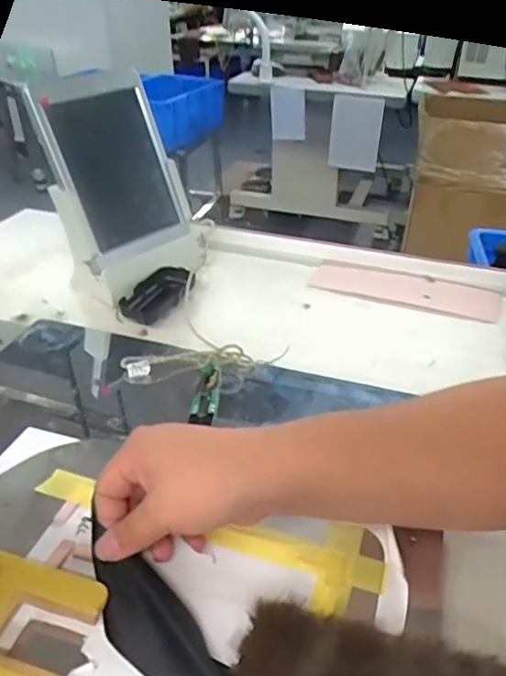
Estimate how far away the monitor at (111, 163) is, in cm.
67.0
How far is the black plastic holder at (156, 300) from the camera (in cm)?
68.6
